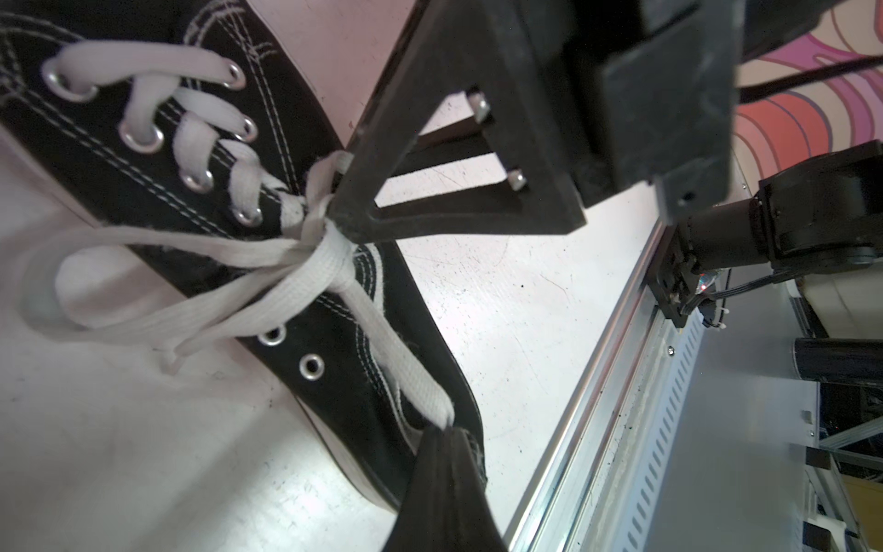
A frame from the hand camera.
Input: Relative to my gripper, is the sneaker at (x=334, y=336) on the left or the right?
Output: Left
Input: Along the direction of approach, how far does the sneaker at (x=334, y=336) lie ahead of the tips?
Output: ~0.029 m
Input: Where is the sneaker at (x=334, y=336) vertically relative to where my hand is pointing, in the wrist camera image?
Output: Up: 0.016 m
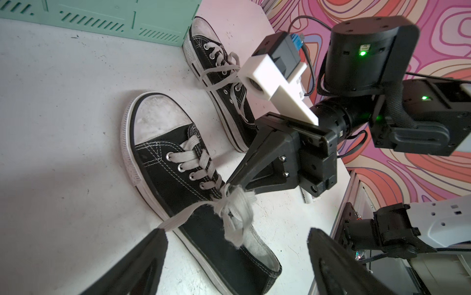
Input: Relative to my gripper, is the shoes at (x=218, y=77) on the left or the right?
Output: Left
Input: Along the direction of approach, how far does the shoes at (x=218, y=77) lie ahead of the tips?
Output: ~0.233 m
Input: Where is the shoes at (x=218, y=77) vertically relative to where my hand is pointing, in the wrist camera image?
Output: Up: 0.058 m
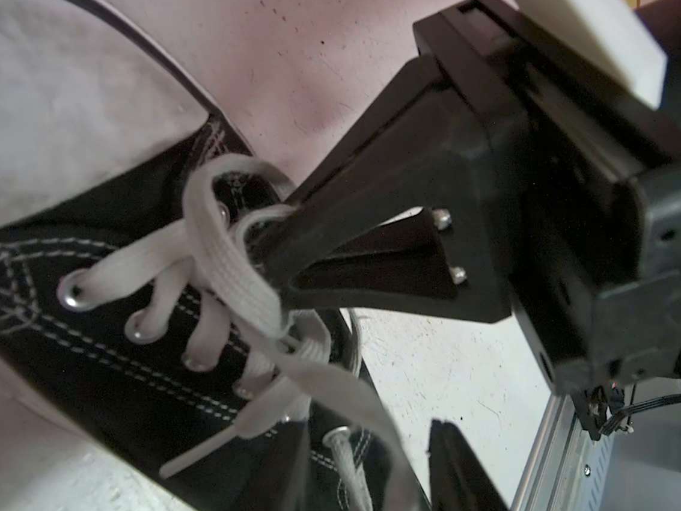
Input: Relative to my gripper, is the toe cap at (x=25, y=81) on the left or the right?
Output: Left
Input: Along the direction of approach, how far does the toe cap lie ahead of the tips?
Output: ~0.028 m
Input: Where is the toe cap vertically relative to where my hand is pointing, in the wrist camera image?
Output: Up: 0.073 m
